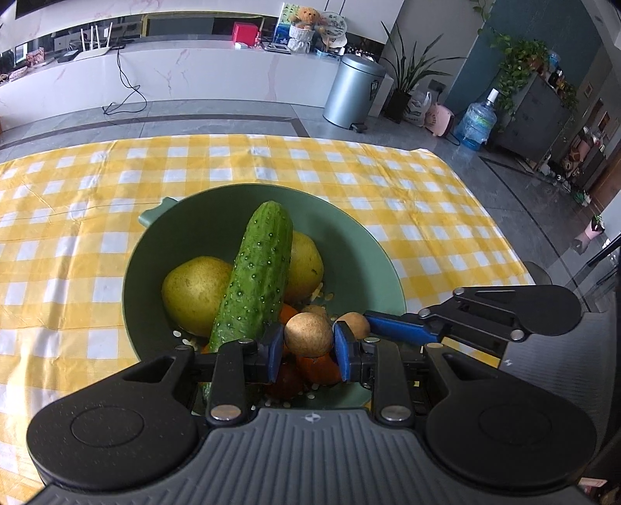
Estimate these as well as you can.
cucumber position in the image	(255,272)
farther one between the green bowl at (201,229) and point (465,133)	point (465,133)
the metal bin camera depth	50.6 inches
